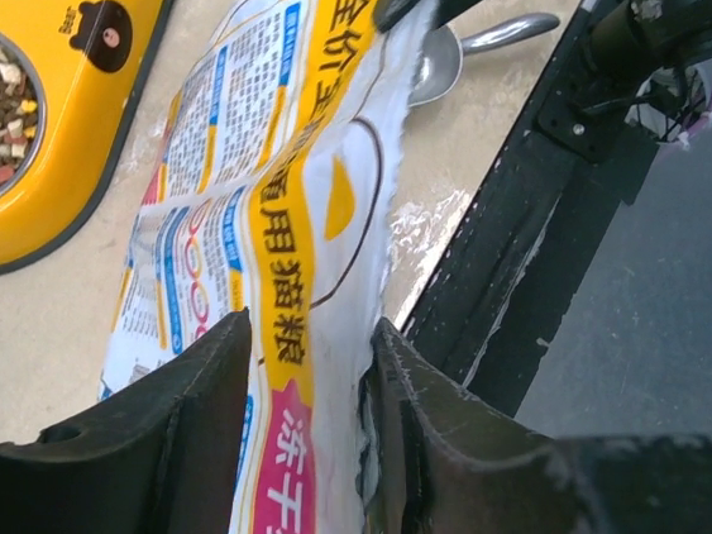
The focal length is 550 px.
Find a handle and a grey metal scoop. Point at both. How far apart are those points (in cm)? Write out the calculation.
Handle: pixel (527, 25), depth ~ 43.6 cm
Grey metal scoop: pixel (445, 48), depth ~ 43.3 cm
Offset across the image ~ 7.0 cm
Depth offset = 43.6 - 43.3 = 0.3 cm
Total distance = sqrt(offset across the image**2 + depth offset**2) = sqrt(7.0**2 + 0.3**2) = 7.0 cm
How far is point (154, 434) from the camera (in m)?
0.073
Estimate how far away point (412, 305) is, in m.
0.435
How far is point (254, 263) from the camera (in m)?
0.184
